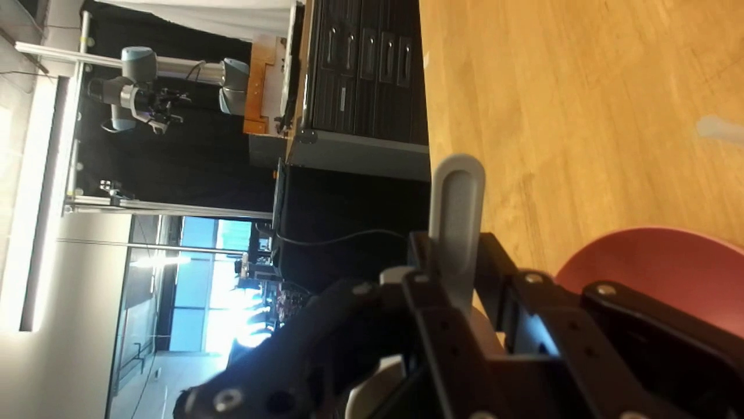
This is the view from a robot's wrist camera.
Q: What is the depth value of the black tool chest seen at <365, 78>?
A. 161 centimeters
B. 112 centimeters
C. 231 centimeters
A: A
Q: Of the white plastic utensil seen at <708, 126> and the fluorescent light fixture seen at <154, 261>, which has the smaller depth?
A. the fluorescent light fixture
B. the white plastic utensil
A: B
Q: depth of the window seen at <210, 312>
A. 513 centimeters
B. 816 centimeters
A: A
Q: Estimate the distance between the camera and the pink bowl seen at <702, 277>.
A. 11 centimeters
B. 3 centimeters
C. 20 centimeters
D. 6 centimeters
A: C
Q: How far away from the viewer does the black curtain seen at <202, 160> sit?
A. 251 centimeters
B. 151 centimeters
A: A
